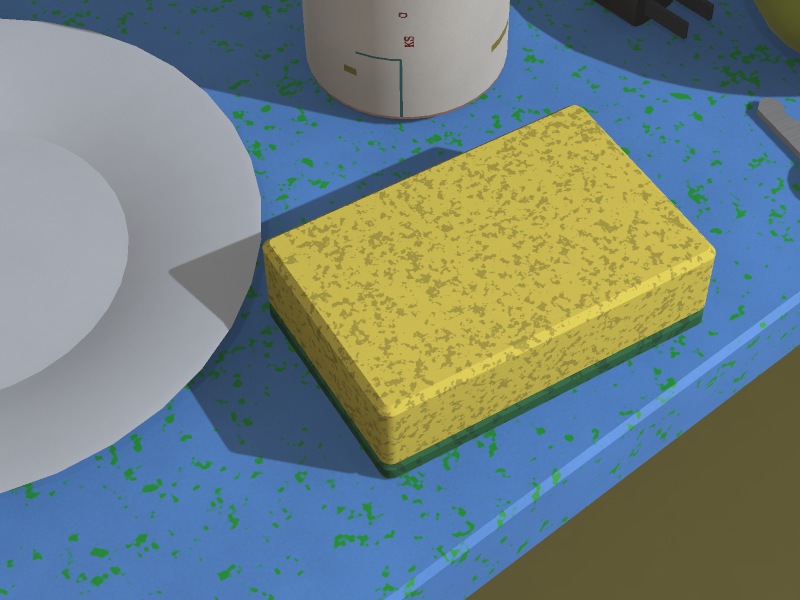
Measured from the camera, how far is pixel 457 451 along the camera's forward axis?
0.45 meters

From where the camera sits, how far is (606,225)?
18.14 inches

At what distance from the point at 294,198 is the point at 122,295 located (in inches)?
2.51

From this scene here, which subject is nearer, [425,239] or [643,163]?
[425,239]

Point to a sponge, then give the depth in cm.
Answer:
(485, 286), 44.8 cm

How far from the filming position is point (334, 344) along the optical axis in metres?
0.44

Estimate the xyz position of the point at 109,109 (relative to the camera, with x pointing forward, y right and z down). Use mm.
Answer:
(522, -91, -60)

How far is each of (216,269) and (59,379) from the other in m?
0.05

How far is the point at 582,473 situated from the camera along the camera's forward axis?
1.497 feet

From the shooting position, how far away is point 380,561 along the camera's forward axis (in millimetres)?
432

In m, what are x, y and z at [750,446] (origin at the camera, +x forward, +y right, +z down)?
(1.528, 0.322, 0.134)

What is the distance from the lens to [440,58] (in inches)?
20.04

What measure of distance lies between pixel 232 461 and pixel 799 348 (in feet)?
4.01

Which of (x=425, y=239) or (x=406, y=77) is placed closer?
(x=425, y=239)

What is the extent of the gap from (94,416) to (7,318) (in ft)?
0.17

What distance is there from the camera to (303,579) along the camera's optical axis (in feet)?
1.41

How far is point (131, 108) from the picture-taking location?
1.710ft
